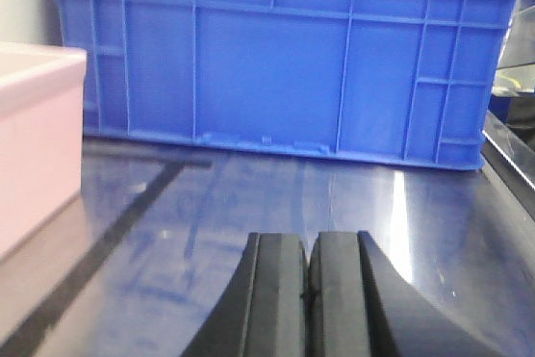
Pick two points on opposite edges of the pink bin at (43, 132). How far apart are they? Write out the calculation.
Actual size: about 12.7 cm
Endpoints: (43, 47), (43, 221)
Size in the image = 221 - 47 = 174 px
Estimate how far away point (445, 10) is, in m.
0.418
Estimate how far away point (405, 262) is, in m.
0.308
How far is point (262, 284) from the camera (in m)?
0.091
